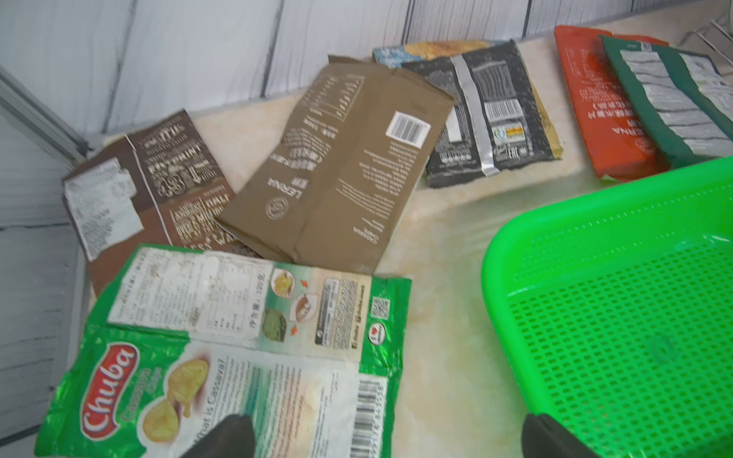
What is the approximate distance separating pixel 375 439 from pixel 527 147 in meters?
0.333

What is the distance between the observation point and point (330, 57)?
1.336ft

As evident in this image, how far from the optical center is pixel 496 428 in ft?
0.805

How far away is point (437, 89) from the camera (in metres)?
0.367

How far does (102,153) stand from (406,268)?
39.6 cm

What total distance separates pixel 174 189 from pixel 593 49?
608 millimetres

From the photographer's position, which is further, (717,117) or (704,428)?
(717,117)

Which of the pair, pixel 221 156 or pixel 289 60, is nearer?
pixel 221 156

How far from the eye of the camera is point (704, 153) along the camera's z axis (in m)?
0.332

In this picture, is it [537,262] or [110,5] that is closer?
[537,262]

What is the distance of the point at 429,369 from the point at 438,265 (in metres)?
0.101

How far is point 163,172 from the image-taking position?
36.4 cm

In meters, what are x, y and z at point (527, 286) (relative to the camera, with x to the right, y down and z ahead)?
(0.167, 0.056, 0.293)

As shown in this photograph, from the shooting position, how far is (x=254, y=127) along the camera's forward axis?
1.356 ft

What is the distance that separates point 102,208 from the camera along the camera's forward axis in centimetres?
33.9

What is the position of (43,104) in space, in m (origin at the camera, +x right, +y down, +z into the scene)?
(-0.373, -0.134, 0.366)

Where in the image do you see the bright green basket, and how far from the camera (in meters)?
(652, 323), 0.274 meters

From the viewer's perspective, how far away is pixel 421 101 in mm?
359
